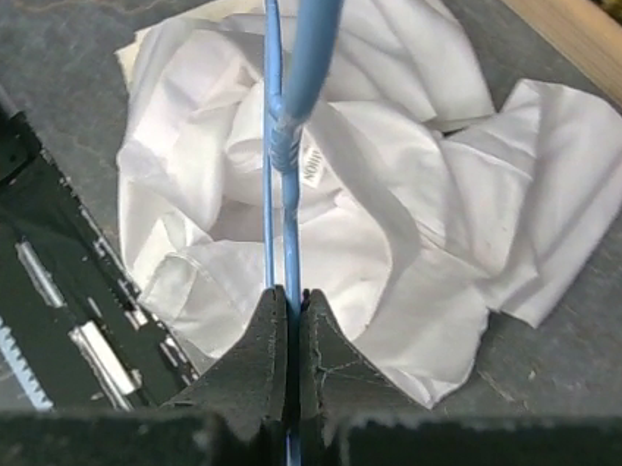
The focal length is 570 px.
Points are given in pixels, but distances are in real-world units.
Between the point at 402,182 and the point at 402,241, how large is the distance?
0.157 ft

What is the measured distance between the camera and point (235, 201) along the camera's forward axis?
0.394 m

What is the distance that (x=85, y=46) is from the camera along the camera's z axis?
1.759ft

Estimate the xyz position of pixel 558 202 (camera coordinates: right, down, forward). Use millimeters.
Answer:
(179, -22, 415)

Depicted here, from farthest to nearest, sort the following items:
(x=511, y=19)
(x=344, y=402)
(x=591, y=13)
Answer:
(x=511, y=19), (x=591, y=13), (x=344, y=402)

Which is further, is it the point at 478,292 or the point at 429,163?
the point at 478,292

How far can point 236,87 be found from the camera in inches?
14.98

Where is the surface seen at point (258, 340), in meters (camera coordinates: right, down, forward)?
(-0.010, 0.020, 0.105)

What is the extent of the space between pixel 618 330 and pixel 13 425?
1.517 ft

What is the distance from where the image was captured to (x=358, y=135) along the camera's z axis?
14.53 inches

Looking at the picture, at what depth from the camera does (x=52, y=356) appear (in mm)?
473

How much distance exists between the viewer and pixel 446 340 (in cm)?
39.4

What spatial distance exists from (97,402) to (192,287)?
0.599ft

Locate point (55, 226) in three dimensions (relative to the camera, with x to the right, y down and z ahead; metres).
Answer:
(-0.225, -0.006, 0.499)

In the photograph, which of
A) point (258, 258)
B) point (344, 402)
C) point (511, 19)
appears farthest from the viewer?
point (511, 19)

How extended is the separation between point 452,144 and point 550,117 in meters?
0.099

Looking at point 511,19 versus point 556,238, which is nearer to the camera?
point 556,238

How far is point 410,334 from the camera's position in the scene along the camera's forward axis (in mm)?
390

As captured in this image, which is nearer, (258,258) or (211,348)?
(258,258)

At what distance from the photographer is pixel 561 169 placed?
418mm

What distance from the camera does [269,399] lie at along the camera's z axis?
80mm

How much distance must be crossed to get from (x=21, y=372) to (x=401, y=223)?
0.349 metres

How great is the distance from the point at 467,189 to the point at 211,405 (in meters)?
0.324
